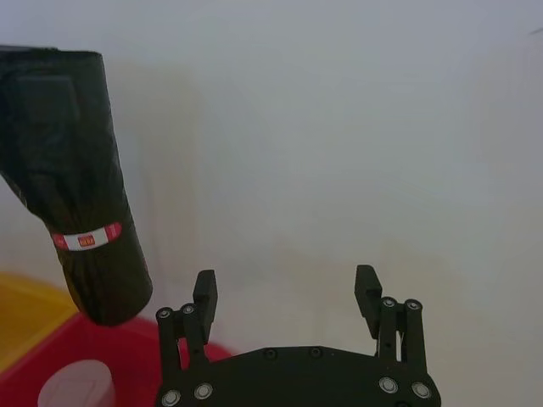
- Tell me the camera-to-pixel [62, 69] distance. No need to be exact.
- About 139 millimetres
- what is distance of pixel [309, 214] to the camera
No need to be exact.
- About 235 millimetres
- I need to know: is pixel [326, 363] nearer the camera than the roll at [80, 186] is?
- Yes
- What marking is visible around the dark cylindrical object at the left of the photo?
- A red and white band is wrapped around the dark cylindrical object.
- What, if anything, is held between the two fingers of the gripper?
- The gripper is not holding anything between its fingers.
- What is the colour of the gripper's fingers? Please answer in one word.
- Black
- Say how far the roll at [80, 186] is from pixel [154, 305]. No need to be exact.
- About 206 millimetres
